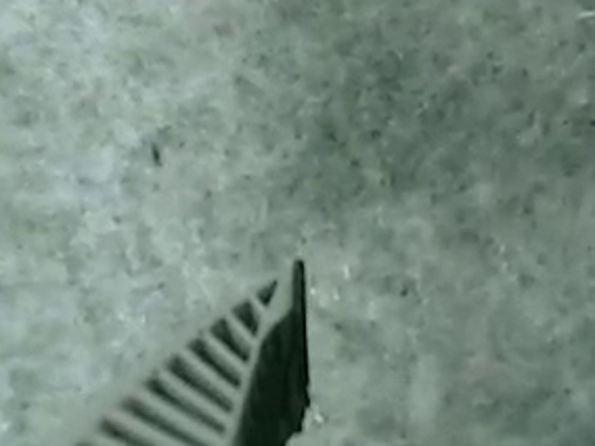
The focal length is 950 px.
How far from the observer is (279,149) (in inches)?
5.20

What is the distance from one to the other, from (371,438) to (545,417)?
28 millimetres

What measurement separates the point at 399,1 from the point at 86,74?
0.043 m

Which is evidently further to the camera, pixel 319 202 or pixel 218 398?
pixel 319 202

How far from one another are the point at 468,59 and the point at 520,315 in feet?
0.136

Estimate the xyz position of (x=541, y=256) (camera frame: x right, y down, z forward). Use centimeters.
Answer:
(3.5, 0.5, 13.7)

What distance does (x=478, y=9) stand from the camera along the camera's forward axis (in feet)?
0.393

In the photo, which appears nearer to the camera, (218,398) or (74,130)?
(218,398)

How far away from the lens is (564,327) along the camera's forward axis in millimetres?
142

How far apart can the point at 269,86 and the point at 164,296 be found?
0.121 feet

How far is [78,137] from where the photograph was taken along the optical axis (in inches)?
5.26

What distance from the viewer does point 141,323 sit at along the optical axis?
14.7 cm

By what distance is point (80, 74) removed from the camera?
129 mm

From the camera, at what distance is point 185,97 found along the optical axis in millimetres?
130

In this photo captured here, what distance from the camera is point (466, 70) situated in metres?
0.124

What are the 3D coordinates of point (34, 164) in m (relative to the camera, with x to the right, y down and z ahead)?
(-0.036, -0.008, 0.136)

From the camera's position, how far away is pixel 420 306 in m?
0.143

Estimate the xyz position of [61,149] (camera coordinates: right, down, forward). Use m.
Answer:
(-0.032, -0.010, 0.135)

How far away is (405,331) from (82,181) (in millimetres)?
52

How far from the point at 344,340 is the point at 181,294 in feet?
0.083
